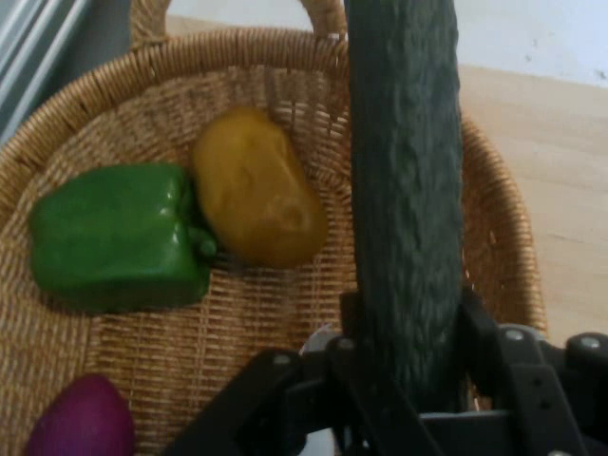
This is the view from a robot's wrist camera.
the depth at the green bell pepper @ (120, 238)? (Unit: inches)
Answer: 10.5 inches
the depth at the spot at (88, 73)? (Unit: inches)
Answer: 11.2 inches
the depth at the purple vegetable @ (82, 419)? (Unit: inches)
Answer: 10.1 inches
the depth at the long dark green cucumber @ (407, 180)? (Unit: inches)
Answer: 5.7 inches
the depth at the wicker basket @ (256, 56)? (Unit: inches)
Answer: 11.5 inches
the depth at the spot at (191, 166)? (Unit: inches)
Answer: 11.7 inches
